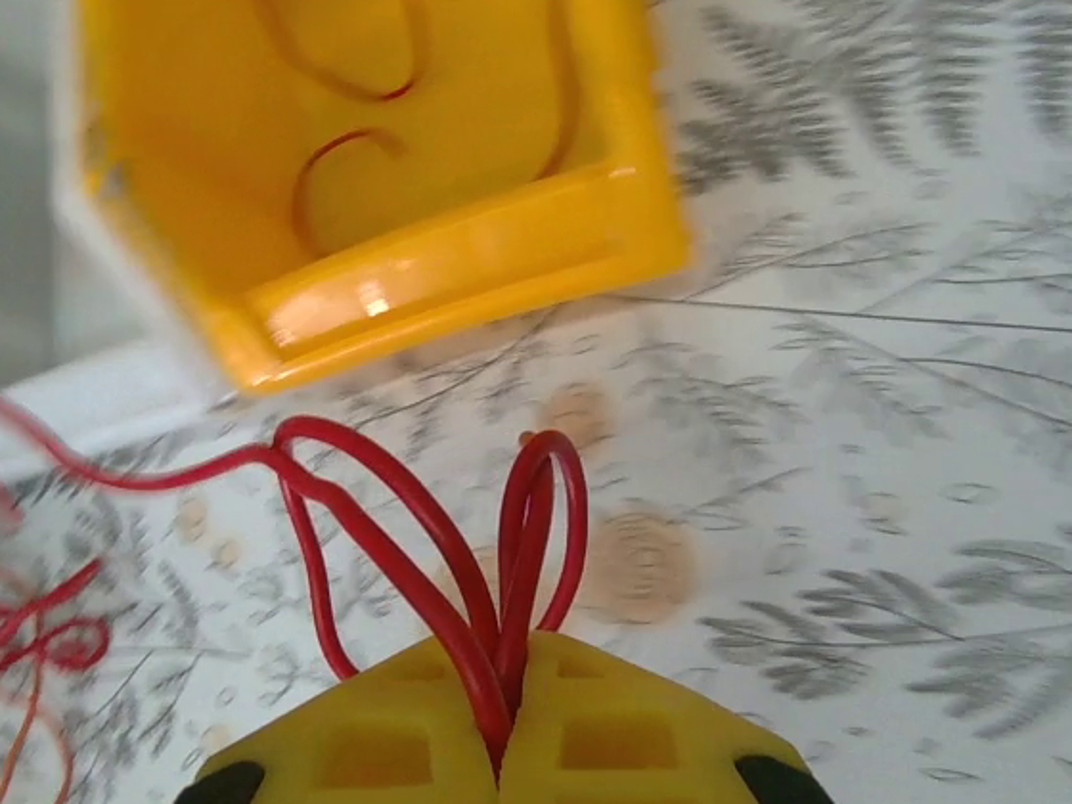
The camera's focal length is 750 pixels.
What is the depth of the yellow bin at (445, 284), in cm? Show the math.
Real size ≈ 12.9 cm
Opposite edges: (77, 161), (669, 161)
Size in the image = 669 - 77 = 592 px
Depth = focal length * real size / size in the image = 750 * 12.9 / 592 = 16.3 cm
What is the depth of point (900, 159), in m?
0.172
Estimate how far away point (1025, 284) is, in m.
0.158
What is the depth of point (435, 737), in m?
0.069
